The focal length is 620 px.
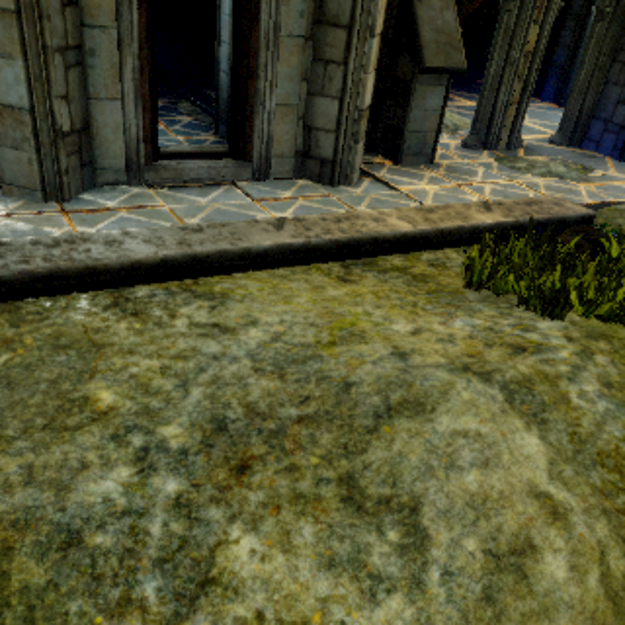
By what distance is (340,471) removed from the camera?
3.76m

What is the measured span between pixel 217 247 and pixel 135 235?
792mm

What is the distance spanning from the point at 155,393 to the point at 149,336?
758 millimetres

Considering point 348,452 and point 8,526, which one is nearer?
point 8,526

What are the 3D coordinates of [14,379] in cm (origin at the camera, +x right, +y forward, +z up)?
(-208, 435, -50)

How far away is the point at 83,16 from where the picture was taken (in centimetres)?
688

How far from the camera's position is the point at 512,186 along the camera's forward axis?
9.75 m

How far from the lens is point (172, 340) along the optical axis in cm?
489

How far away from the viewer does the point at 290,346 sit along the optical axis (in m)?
4.83

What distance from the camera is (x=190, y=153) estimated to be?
8.26 m

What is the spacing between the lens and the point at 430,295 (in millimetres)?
5997

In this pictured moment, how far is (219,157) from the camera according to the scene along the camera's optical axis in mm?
8465

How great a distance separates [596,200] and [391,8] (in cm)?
398

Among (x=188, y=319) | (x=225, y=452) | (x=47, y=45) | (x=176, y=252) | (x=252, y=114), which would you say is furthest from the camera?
(x=252, y=114)

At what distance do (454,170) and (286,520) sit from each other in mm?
7713

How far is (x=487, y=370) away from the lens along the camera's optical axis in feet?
14.3

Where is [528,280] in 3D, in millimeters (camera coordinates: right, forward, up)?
(1996, 5910, 246)

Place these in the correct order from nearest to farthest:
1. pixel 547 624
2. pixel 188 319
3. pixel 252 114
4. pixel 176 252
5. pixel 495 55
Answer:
1. pixel 547 624
2. pixel 188 319
3. pixel 176 252
4. pixel 252 114
5. pixel 495 55

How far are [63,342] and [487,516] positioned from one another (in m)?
3.34

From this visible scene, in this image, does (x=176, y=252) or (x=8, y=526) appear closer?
(x=8, y=526)

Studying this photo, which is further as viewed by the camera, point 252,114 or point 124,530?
point 252,114

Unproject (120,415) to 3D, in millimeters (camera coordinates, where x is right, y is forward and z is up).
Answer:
(-1280, 4108, -706)

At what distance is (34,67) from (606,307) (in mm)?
5657
